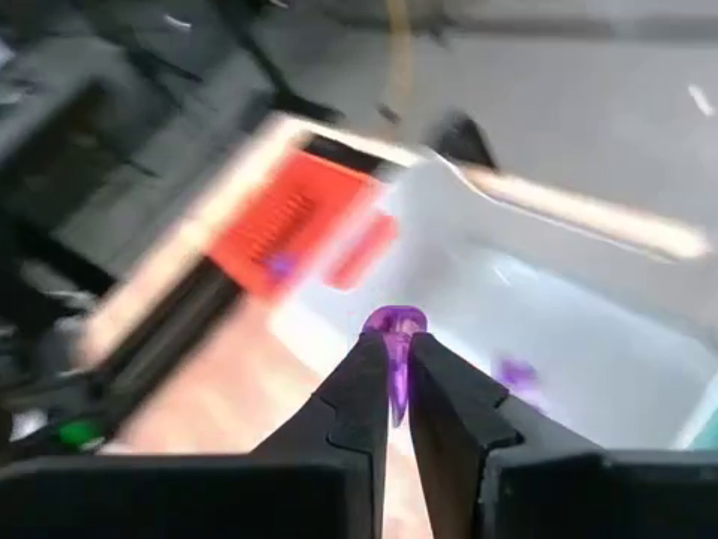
Tell me how much more distant point 141,151 is than point 518,159. Report lengths in metres.
1.559

Tell me how much more distant point 30,62 is than point 501,210. Report lengths in metres.
0.424

Tell me how much more distant point 268,421 is than point 717,475. Report lengths in metres.
0.301

What's the depth of point 253,113 in this frame? Report lengths in metres.
2.512

